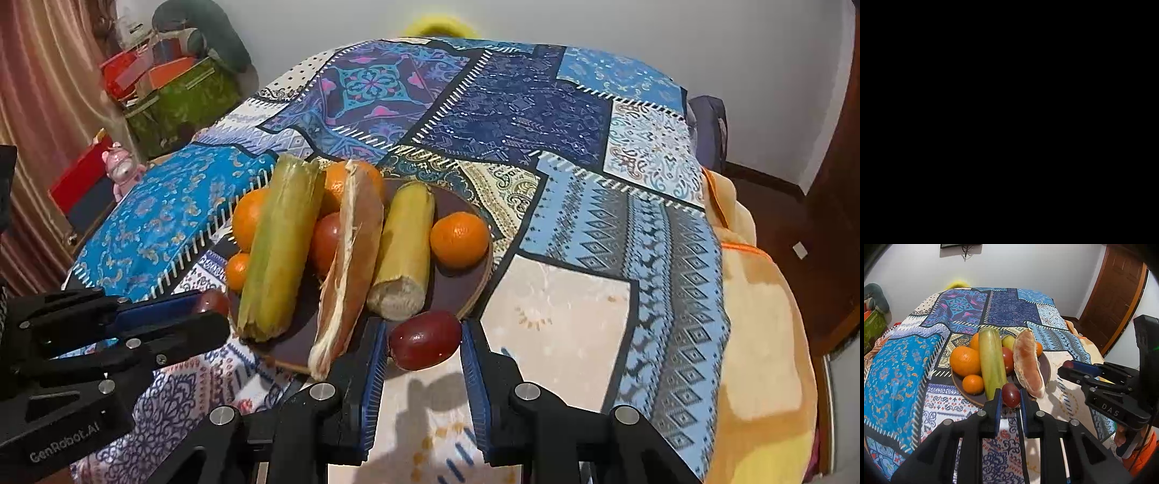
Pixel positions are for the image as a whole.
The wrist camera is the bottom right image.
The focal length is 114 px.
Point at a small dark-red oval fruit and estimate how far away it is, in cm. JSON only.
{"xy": [1011, 397], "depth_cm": 10.9}
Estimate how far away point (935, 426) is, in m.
0.130
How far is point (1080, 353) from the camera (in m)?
0.302
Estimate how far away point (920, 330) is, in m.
0.226
